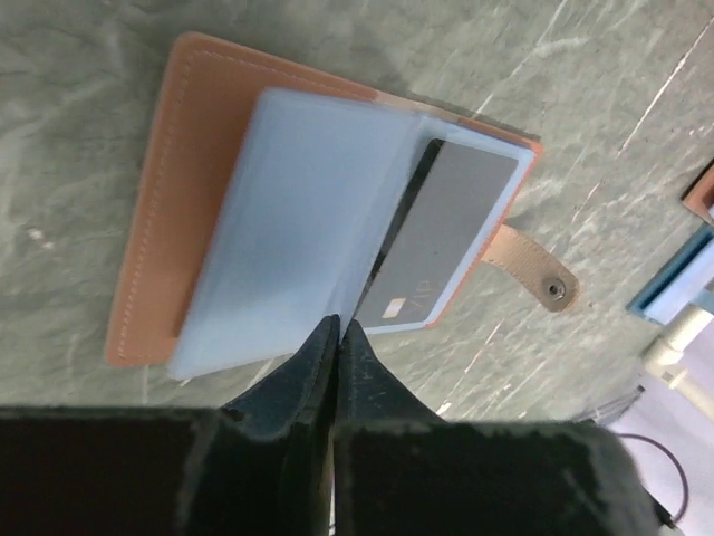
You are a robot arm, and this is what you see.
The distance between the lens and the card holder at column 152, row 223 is 13 centimetres.
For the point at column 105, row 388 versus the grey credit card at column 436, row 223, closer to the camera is the point at column 105, row 388.
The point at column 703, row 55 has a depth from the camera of 24 centimetres.
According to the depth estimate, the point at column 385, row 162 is 16 centimetres from the camera.
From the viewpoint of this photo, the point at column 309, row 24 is 12 centimetres away.
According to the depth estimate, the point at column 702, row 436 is 77 centimetres from the camera.
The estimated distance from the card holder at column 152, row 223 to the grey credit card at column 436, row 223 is 11 centimetres.
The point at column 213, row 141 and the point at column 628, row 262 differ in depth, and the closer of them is the point at column 213, row 141.
